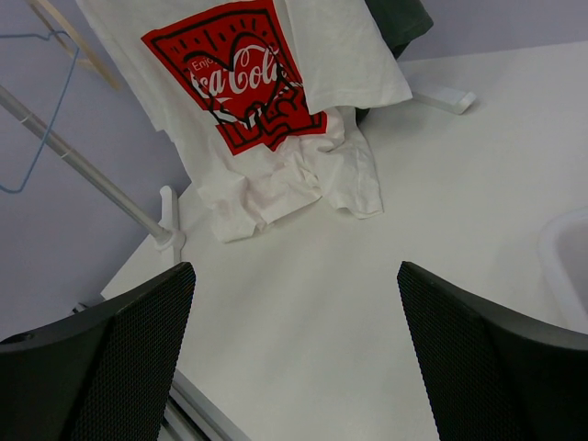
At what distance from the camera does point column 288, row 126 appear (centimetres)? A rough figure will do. 66 centimetres.
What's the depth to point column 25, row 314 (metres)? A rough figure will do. 0.69 metres.
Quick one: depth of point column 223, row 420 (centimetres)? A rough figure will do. 44 centimetres.
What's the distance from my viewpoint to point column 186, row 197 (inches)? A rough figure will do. 32 inches.
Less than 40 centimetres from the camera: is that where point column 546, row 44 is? Nope.
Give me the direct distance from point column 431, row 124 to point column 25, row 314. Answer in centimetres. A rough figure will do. 83 centimetres.
